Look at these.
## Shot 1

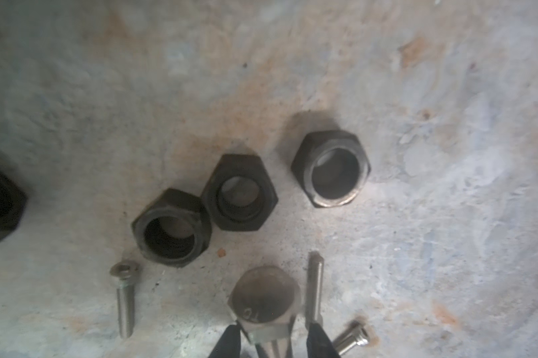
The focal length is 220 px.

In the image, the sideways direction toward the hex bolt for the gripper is left.
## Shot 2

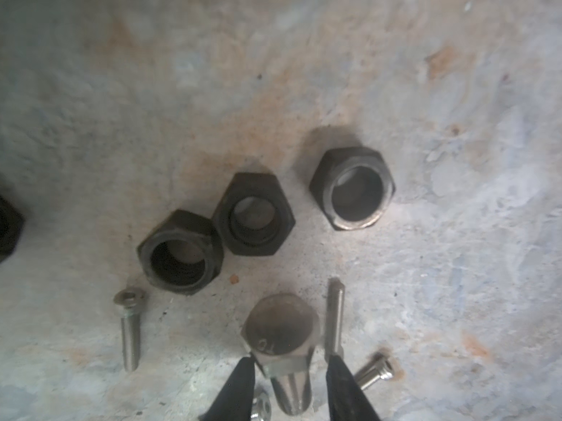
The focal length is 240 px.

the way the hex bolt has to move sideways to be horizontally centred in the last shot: right.
